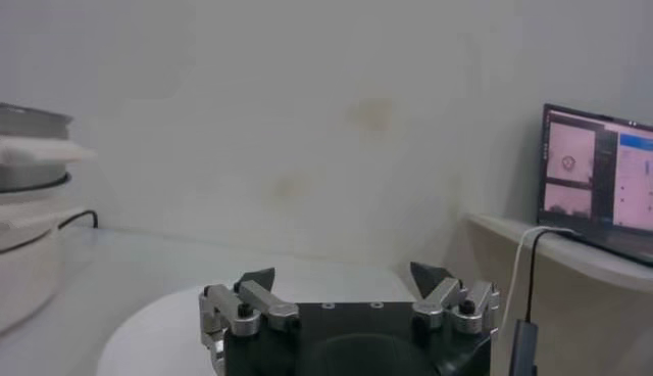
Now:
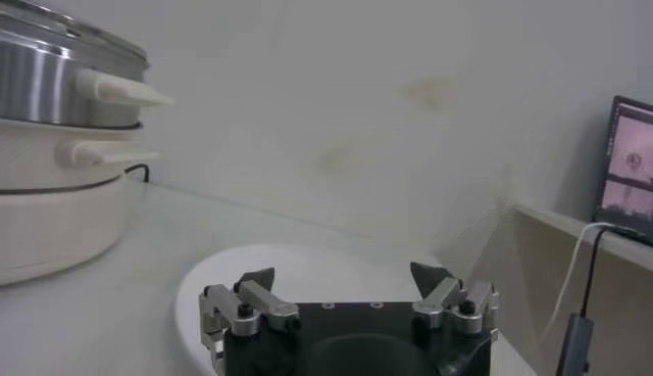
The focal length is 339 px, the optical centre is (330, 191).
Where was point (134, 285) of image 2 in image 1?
[63, 346]
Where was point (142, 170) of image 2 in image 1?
[88, 216]
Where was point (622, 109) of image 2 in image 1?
[553, 116]
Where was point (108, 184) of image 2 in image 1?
[32, 244]
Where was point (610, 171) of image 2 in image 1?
[548, 174]
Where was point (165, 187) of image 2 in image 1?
[114, 231]
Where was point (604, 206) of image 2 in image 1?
[546, 208]
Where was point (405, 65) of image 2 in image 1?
[346, 90]
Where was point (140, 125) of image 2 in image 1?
[68, 178]
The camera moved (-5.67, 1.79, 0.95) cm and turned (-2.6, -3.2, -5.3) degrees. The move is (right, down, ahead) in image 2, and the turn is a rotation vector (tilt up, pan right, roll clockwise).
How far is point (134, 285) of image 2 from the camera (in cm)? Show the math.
Same point in image 1: (63, 346)
Lens distortion: small
Without the rotation = (63, 346) rotated by (2.6, 3.2, 5.3) degrees = (85, 299)
Parallax in x = 85 − 134 = -49 px
Pixels from centre = 85 − 330 = -245 px
Depth = (focal length × move right − pixels from centre × move ahead) / parallax = (339 × (-5.67) − (-245) × 0.95) / (-49) = (-1922.13 − (-232.75)) / (-49) = -1689.38 / (-49) = 34.5 cm
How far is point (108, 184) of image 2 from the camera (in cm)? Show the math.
Same point in image 1: (32, 244)
Lens distortion: small
Without the rotation = (32, 244) rotated by (2.6, 3.2, 5.3) degrees = (62, 201)
Parallax in x = 62 − 108 = -46 px
Pixels from centre = 62 − 330 = -268 px
Depth = (focal length × move right − pixels from centre × move ahead) / parallax = (339 × (-5.67) − (-268) × 0.95) / (-46) = (-1922.13 − (-254.6)) / (-46) = -1667.53 / (-46) = 36.3 cm
